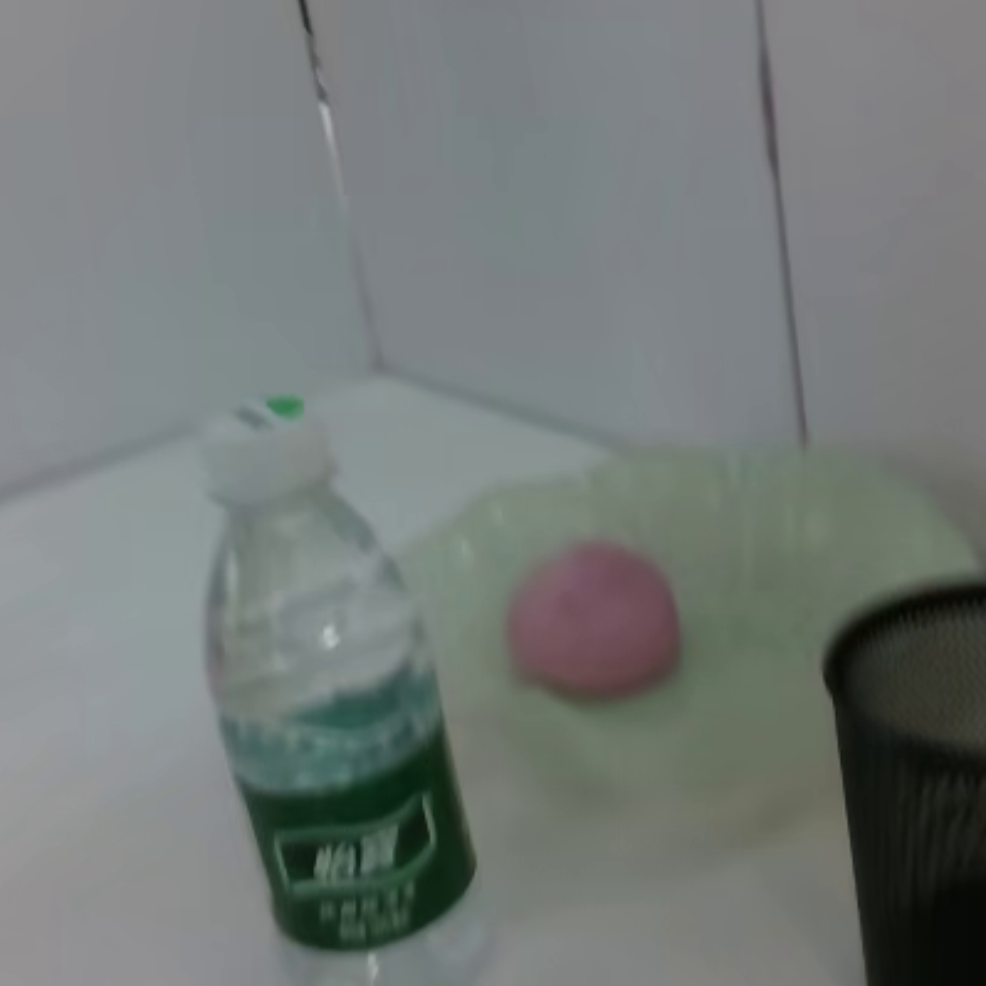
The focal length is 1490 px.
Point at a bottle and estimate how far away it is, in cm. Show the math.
Position in the image: (332, 727)
Edges: (214, 700), (431, 649)
Size in the image = √((431 - 214)² + (700 - 649)²) = 223 px
Physical size ≈ 5.8 cm
Distance = focal length × physical size / size in the image = 1490 × 5.8 / 223 = 38.8 cm
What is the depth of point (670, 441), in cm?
75.5
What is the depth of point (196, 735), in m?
0.58
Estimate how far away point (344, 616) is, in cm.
38.4
